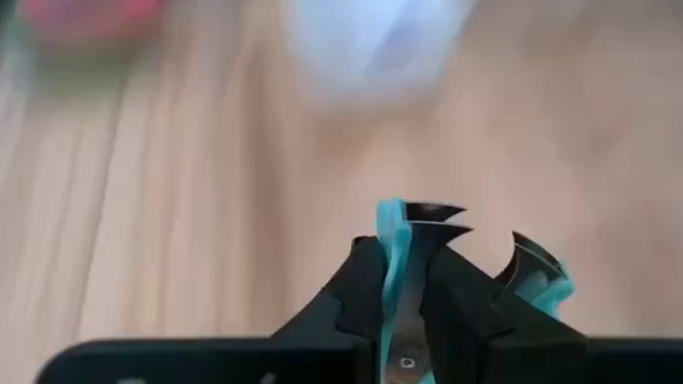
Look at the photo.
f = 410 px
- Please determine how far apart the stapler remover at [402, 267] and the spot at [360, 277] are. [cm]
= 1.4
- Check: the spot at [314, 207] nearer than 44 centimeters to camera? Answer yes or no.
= Yes.
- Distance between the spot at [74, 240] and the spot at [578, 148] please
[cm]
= 40.9
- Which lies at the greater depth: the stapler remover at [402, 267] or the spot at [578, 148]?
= spot at [578, 148]
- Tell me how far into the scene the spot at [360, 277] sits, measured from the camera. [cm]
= 8.0
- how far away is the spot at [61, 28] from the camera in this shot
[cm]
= 37.5
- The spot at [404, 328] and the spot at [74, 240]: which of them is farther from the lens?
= spot at [74, 240]
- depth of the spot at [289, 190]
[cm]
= 33.1
